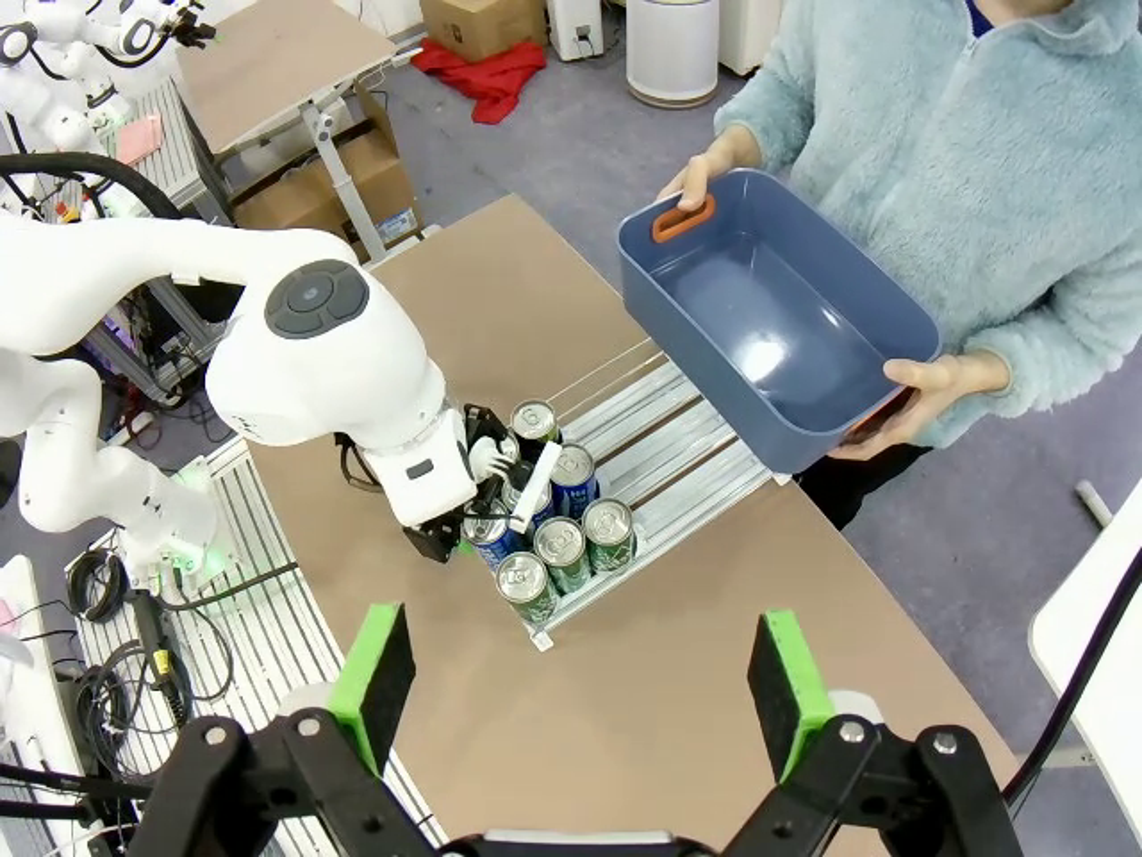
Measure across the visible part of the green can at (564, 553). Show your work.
Actual span ~ 4.5 cm
Edges: (546, 565), (584, 542)
Span in pixels = sqrt((584 - 546)**2 + (565 - 542)**2) = 44 px
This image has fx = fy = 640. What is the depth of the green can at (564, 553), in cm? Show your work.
Depth = focal length * actual span / span in pixels = 640 * 4.5 / 44 = 65.5 cm
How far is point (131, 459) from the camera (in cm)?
79.5
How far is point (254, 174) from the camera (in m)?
2.011
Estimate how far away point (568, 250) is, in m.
1.001
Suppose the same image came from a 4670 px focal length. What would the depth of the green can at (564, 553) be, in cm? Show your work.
Depth = focal length * actual span / span in pixels = 4670 * 4.5 / 44 = 477.6 cm
